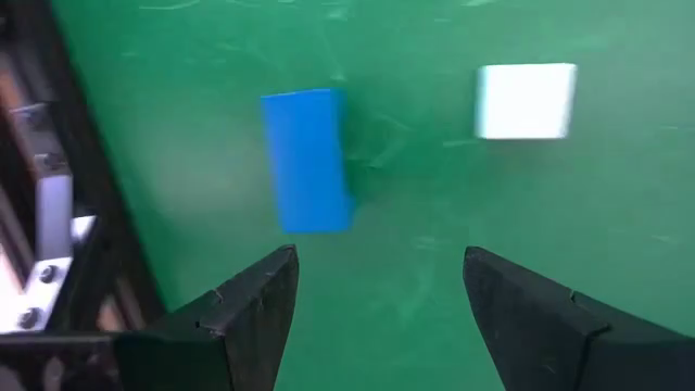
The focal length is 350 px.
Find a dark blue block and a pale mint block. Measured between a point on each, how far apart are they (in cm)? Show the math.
Dark blue block: pixel (307, 161), depth: about 14.4 cm
Pale mint block: pixel (526, 102), depth: about 13.9 cm
Gap across the image: about 9.0 cm
Depth gap = 14.4 - 13.9 = 0.5 cm
Straight-line distance = sqrt(gap across the image^2 + depth gap^2) = sqrt(9.0^2 + 0.5^2) = 9.0 cm
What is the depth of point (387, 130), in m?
0.165
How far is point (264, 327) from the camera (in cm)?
7.7
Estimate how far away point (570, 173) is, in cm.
15.7
